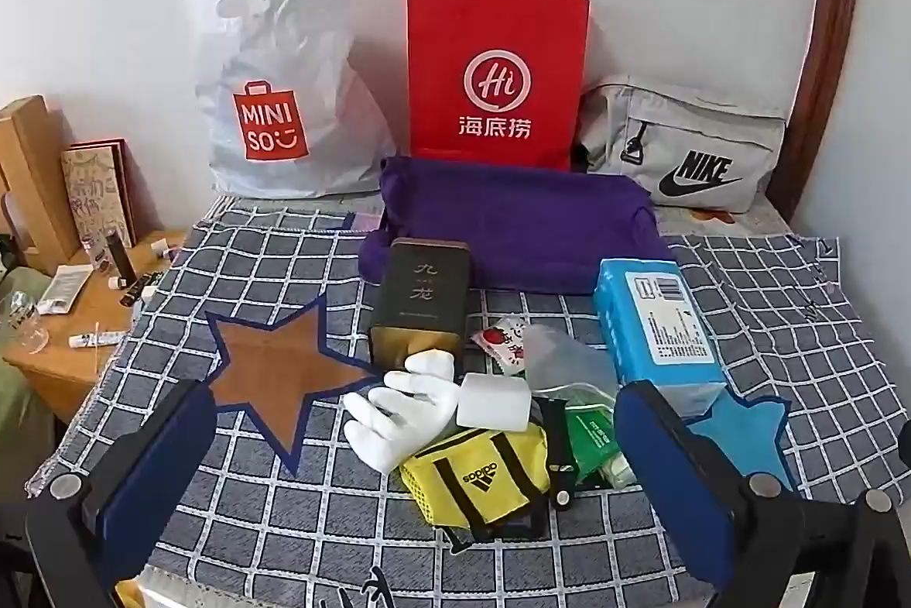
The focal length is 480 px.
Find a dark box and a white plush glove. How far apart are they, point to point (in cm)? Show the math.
Dark box: pixel (422, 302), depth ≈ 40.1 cm
White plush glove: pixel (400, 417), depth ≈ 34.4 cm
Difference in the image plane ≈ 8.4 cm
Depth difference = 40.1 - 34.4 = 5.7 cm
Distance = √(difference in the image plane² + depth difference²) = √(8.4² + 5.7²) = 10.2 cm
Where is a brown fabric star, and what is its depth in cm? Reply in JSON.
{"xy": [275, 368], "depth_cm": 41.3}
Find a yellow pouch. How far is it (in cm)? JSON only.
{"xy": [477, 476], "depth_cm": 31.4}
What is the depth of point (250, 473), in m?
0.329
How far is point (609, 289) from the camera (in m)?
0.429
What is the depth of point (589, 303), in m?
0.485
